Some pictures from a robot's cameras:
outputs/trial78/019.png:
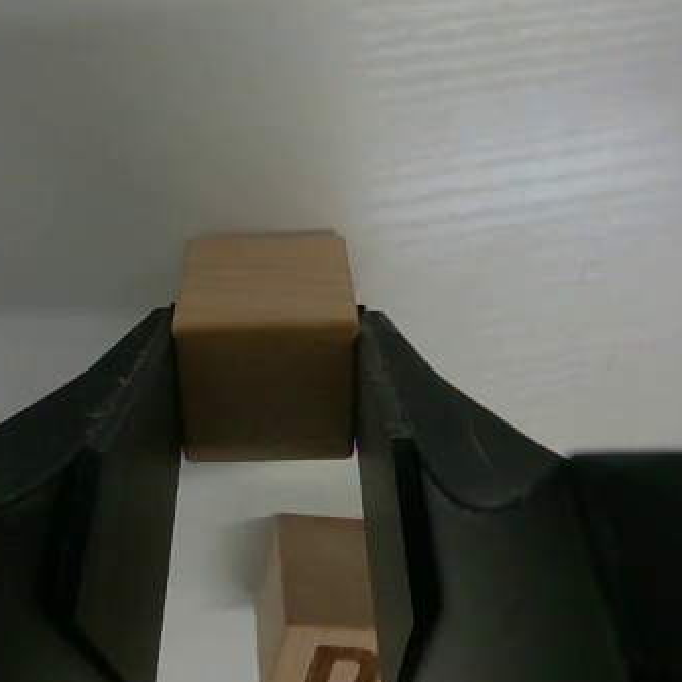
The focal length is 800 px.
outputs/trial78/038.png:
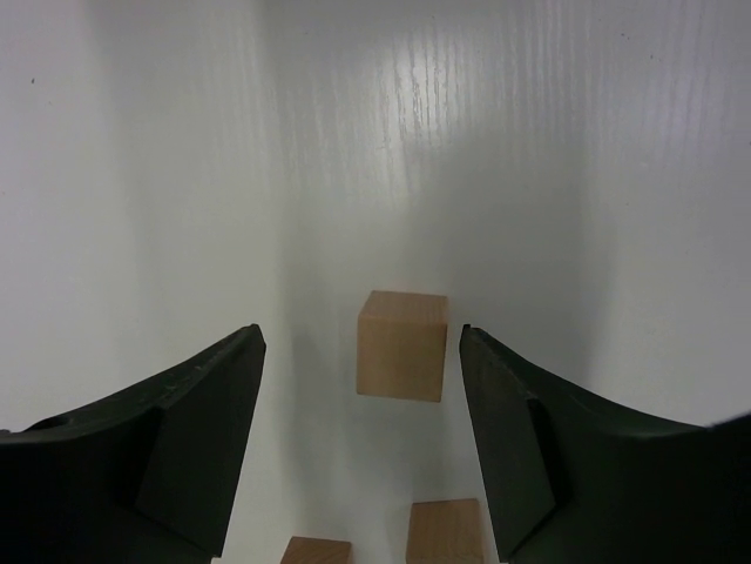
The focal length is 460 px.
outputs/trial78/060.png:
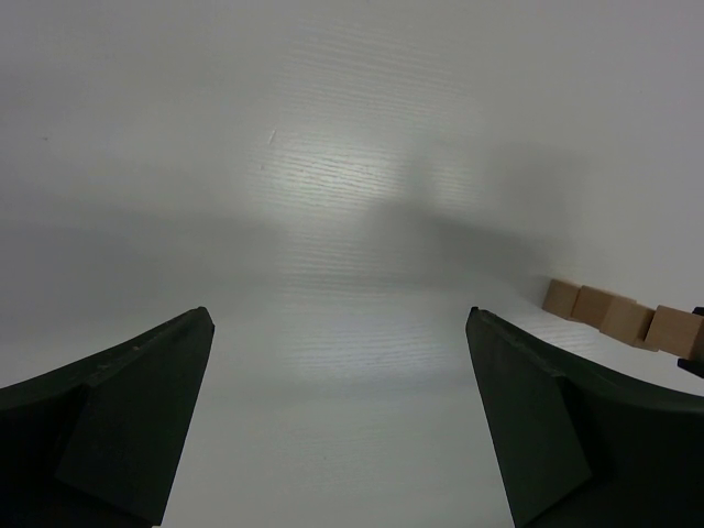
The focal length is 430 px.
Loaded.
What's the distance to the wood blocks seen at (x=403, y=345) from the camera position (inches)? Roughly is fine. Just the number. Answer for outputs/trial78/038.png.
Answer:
6
